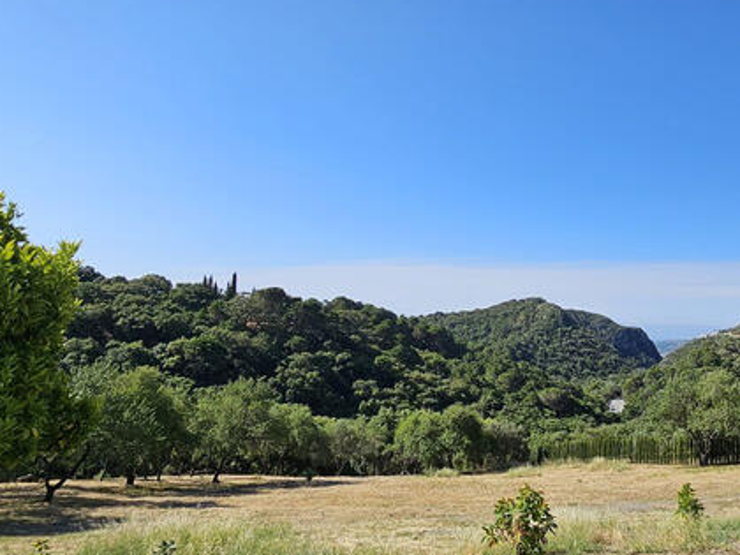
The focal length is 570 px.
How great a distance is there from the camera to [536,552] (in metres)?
10.4

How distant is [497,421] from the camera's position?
59.5 m

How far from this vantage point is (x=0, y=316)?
6.38 metres

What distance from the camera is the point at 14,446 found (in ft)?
21.9

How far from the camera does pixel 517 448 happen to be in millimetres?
58764

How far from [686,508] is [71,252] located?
15.2 meters

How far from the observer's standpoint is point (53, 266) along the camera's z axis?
23.4 feet

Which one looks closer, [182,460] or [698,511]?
[698,511]

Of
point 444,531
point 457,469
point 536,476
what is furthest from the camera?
point 457,469

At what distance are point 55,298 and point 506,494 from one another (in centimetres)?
3131

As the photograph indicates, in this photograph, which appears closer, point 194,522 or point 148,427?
point 194,522

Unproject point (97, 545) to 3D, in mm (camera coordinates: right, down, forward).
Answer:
(-5959, 6175, 14842)

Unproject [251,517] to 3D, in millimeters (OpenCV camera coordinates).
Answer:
(-4423, 9704, 24669)

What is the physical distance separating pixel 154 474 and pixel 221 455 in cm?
799

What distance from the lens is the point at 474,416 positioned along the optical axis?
5522cm

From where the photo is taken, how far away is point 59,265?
7.17 m

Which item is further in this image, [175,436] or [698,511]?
[175,436]

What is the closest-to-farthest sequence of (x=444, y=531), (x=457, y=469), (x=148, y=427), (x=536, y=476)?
(x=444, y=531) → (x=148, y=427) → (x=536, y=476) → (x=457, y=469)

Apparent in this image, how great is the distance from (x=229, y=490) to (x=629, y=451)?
3587 centimetres

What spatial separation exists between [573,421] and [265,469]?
4045 centimetres

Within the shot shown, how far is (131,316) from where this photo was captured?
83.7 m

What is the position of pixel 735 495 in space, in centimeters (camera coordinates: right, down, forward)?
(1782, 1076, 2464)

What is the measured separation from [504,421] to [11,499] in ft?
141
